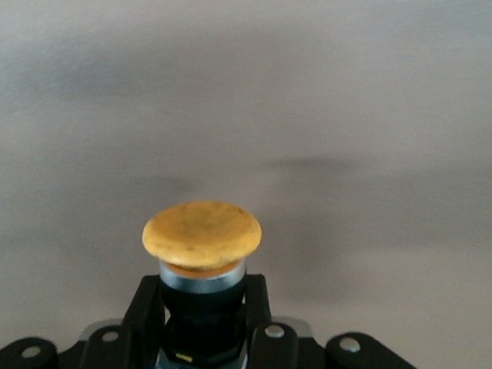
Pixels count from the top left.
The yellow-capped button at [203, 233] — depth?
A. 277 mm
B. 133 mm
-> B. 133 mm
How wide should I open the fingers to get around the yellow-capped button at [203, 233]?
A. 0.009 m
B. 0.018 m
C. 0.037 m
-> C. 0.037 m
